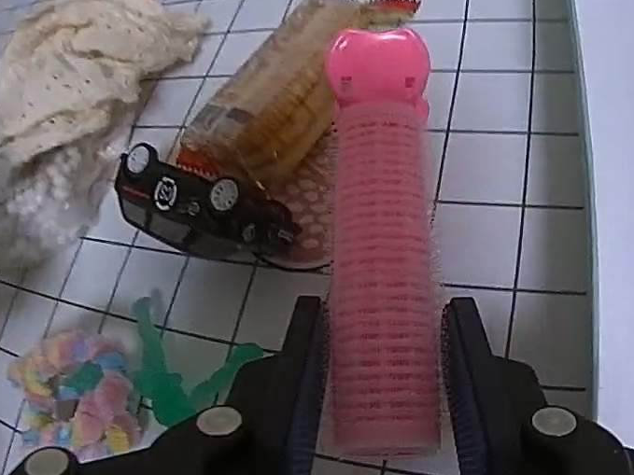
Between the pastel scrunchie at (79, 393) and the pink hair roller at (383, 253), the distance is 10.9 cm.
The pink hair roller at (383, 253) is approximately 2.2 cm in width.
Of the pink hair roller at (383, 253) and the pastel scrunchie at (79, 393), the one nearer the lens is the pink hair roller.
